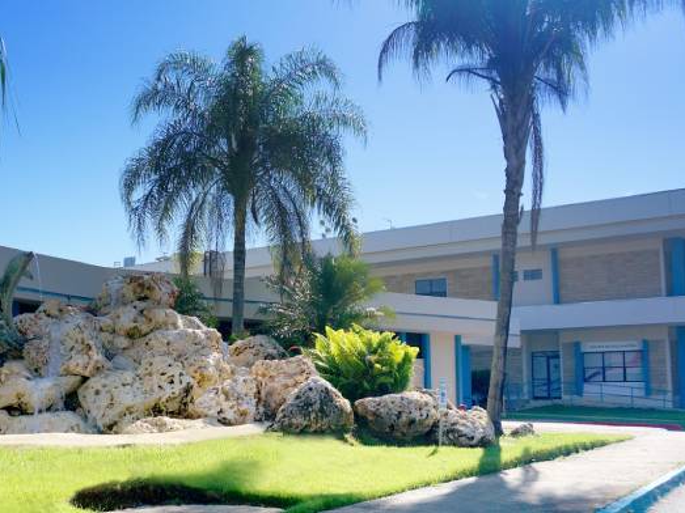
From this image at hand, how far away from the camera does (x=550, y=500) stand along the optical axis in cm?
933

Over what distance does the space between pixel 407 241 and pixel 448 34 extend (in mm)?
27377

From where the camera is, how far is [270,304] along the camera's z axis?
23.4 metres

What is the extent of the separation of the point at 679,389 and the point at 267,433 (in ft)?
101

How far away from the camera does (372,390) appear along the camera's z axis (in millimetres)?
16381

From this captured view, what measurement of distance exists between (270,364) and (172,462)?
633cm

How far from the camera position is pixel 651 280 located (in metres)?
40.3

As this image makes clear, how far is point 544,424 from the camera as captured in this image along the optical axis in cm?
2558

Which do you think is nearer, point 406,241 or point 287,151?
point 287,151

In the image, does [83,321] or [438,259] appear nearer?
[83,321]

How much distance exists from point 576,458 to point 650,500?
4210mm

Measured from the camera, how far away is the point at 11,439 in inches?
437

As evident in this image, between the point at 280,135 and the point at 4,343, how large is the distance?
8.82 meters

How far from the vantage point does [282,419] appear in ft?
45.1

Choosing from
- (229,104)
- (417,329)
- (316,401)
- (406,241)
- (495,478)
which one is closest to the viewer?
(495,478)

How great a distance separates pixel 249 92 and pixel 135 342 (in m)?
7.38

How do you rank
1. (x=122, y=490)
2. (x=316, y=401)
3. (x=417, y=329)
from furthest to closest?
(x=417, y=329) > (x=316, y=401) > (x=122, y=490)

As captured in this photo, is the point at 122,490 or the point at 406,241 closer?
the point at 122,490

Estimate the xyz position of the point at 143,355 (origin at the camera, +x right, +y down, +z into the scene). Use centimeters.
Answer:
(-372, 185, 1614)

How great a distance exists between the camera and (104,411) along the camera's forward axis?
14.5 metres

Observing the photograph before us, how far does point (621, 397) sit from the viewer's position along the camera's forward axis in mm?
40057

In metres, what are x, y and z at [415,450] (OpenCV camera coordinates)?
(1.10, 2.93, 13.18)

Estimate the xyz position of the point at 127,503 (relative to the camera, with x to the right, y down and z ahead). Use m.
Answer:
(-2.23, 2.57, 8.98)
